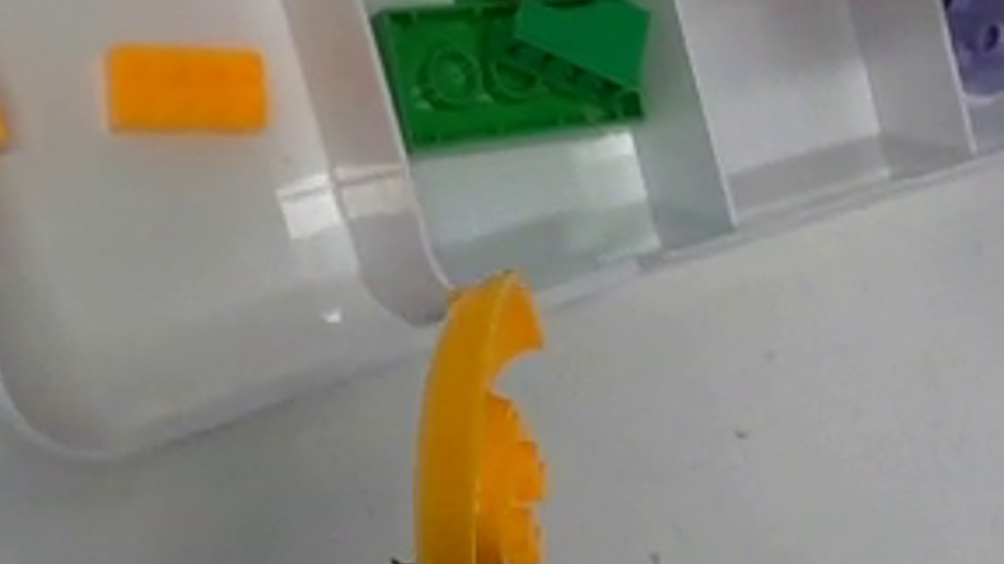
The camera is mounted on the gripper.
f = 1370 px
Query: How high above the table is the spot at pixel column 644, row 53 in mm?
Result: 20 millimeters
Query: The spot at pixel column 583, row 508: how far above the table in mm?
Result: 0 millimeters
